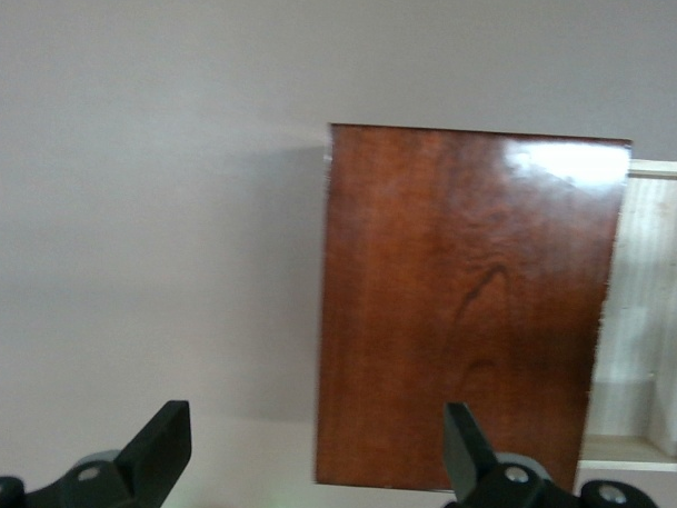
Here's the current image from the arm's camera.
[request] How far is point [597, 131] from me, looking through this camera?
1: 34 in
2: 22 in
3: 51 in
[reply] 2: 22 in
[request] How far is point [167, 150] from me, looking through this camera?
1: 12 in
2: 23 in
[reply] 2: 23 in
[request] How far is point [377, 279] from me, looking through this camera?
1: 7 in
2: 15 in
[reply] 2: 15 in
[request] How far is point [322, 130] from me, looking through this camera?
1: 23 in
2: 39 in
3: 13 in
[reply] 1: 23 in
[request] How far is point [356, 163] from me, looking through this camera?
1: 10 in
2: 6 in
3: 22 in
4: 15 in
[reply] 4: 15 in
